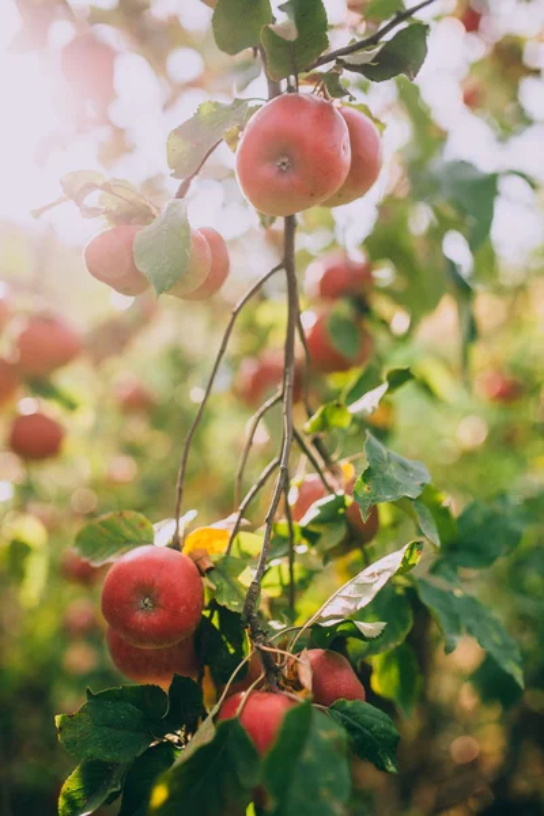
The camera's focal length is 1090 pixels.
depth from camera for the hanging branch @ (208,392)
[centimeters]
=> 74 centimeters.
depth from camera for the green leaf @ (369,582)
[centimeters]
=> 64 centimeters.
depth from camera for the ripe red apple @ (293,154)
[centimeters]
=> 66 centimeters.
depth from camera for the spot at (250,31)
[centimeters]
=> 70 centimeters.
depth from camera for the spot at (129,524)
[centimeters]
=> 76 centimeters.
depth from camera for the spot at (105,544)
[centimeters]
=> 75 centimeters.
